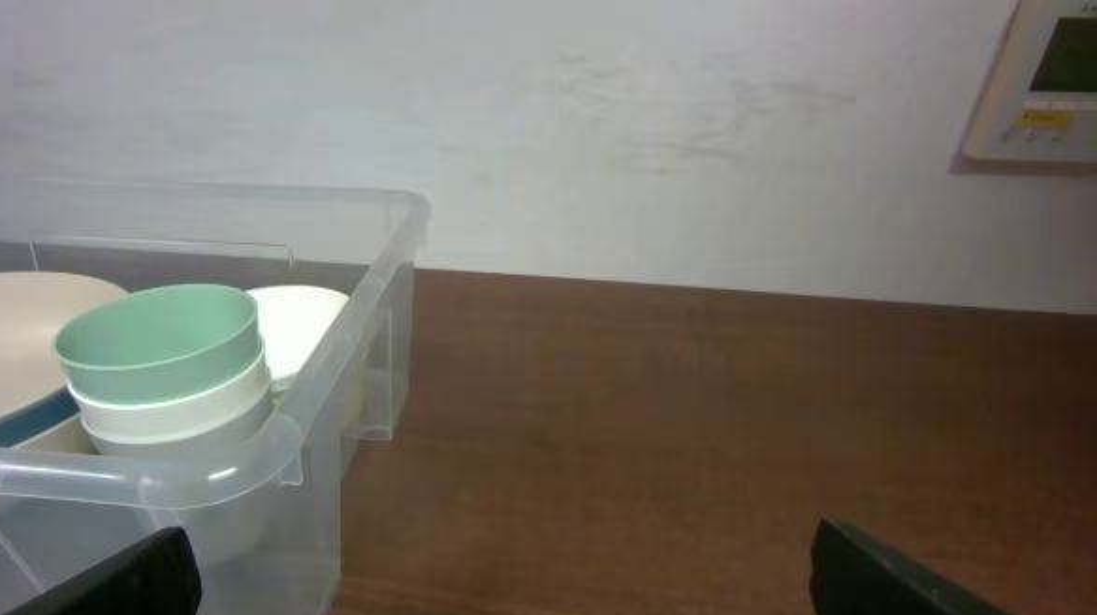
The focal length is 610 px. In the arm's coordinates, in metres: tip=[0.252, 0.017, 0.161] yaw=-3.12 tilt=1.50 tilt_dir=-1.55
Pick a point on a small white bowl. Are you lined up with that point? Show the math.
Small white bowl: pixel (183, 416)
Going straight down, the gripper lands: below the picture
Offset right in the picture ≈ -0.117 m
Offset up in the picture ≈ 0.126 m
Picture right, in the arm's axes = (cos(yaw), sin(yaw)) = (cos(-3.12), sin(-3.12)) = (-1.000, -0.022)
Picture up, in the arm's axes = (-sin(yaw), cos(yaw)) = (0.022, -1.000)
Move = offset right × picture right + offset up × picture up = -0.117 × (-1.000, -0.022) + 0.126 × (0.022, -1.000) = (0.120, -0.123) m
New position = tip + move = (0.252, 0.017) + (0.120, -0.123) = (0.372, -0.106) m
Length of the move = √(0.120² + (-0.123)²) = 0.172 m
Lined up (within 0.02 m)? 0.172 ≥ 0.02, so no
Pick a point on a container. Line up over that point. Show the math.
Container: pixel (138, 236)
Going straight down, the gripper lands: below the picture
Offset right in the picture ≈ -0.244 m
Offset up in the picture ≈ 0.335 m
Picture right, in the arm's axes = (cos(yaw), sin(yaw)) = (cos(-3.12), sin(-3.12)) = (-1.000, -0.022)
Picture up, in the arm's axes = (-sin(yaw), cos(yaw)) = (0.022, -1.000)
Move = offset right × picture right + offset up × picture up = -0.244 × (-1.000, -0.022) + 0.335 × (0.022, -1.000) = (0.251, -0.330) m
New position = tip + move = (0.252, 0.017) + (0.251, -0.330) = (0.503, -0.313) m
Length of the move = √(0.251² + (-0.330)²) = 0.415 m
Lined up to begin with (within 0.02 m)? 0.415 ≥ 0.02, so no
